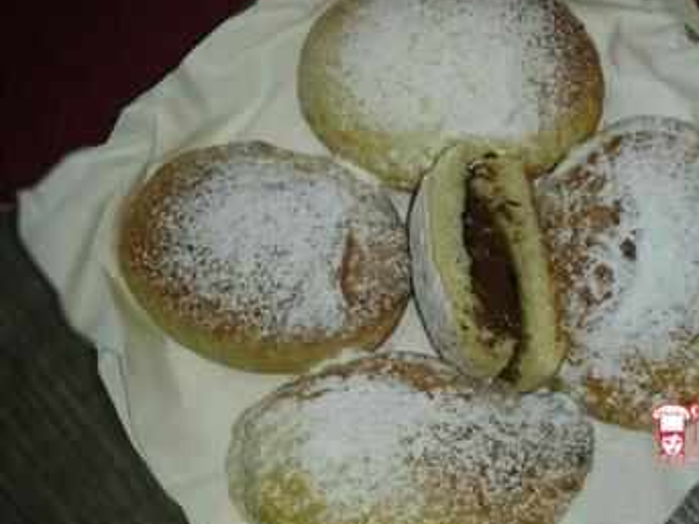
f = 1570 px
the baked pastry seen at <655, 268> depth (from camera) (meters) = 0.46
